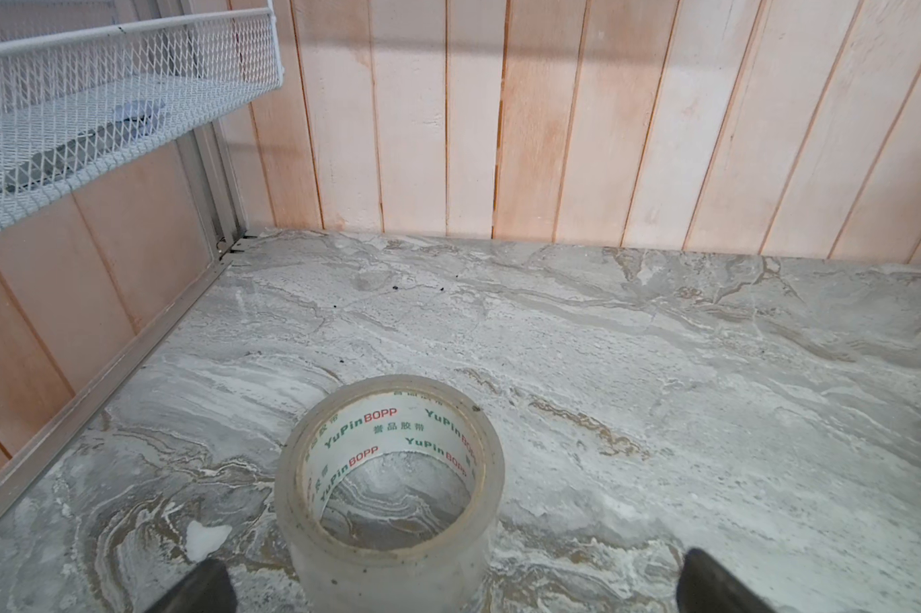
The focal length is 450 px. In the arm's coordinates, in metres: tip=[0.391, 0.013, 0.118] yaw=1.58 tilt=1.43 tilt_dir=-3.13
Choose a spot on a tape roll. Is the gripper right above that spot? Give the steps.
Tape roll: pixel (390, 506)
Going straight down, the gripper lands: below the picture
Error right in the picture: about -0.031 m
Error up in the picture: about 0.086 m
Picture right, in the arm's axes = (cos(yaw), sin(yaw)) = (cos(1.58), sin(1.58)) = (-0.009, 1.000)
Picture up, in the arm's axes = (-sin(yaw), cos(yaw)) = (-1.000, -0.009)
Move = error right * picture right + error up * picture up = -0.031 * (-0.009, 1.000) + 0.086 * (-1.000, -0.009) = (-0.086, -0.032) m
Goal = tip + move = (0.391, 0.013) + (-0.086, -0.032) = (0.305, -0.019) m
Distance to move = sqrt((-0.086)^2 + (-0.032)^2) = 0.092 m
Lined up (within 0.02 m)? 0.092 >= 0.02, so no
